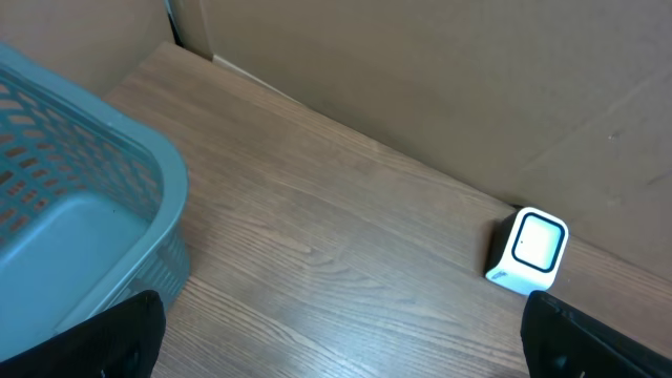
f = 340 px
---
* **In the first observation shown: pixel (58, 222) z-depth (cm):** 50.6
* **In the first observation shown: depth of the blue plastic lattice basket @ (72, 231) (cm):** 50.5
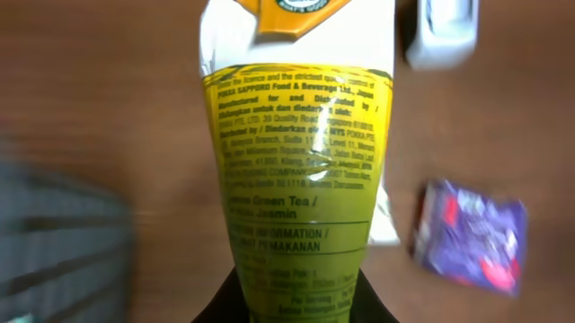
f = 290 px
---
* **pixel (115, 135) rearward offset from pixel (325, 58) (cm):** 35.9
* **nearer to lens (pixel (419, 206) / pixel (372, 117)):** pixel (372, 117)
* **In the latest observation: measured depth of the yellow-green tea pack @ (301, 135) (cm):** 5.8
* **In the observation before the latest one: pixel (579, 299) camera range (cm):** 59.8
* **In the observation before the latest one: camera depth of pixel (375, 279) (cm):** 55.2
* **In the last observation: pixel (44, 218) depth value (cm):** 39.2
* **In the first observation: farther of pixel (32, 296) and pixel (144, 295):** pixel (32, 296)
